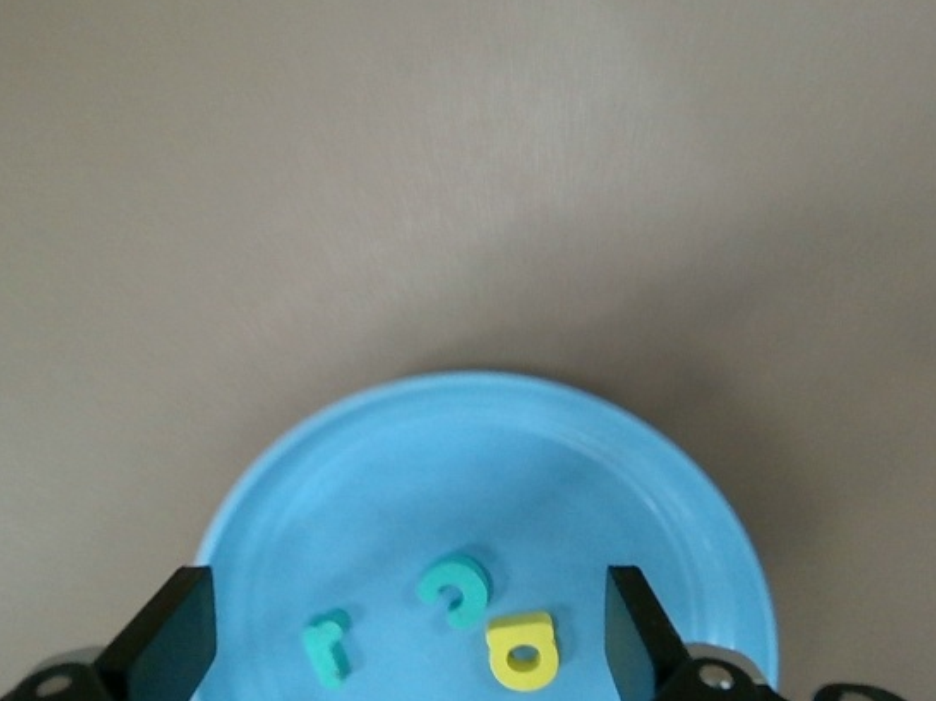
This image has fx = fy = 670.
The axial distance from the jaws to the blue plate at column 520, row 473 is 7 centimetres.
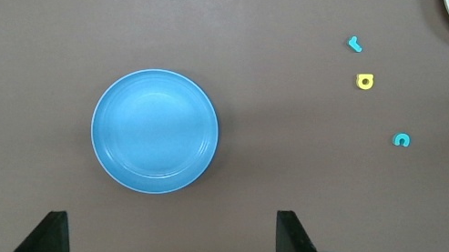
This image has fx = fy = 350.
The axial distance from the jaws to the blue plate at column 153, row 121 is 40 centimetres.
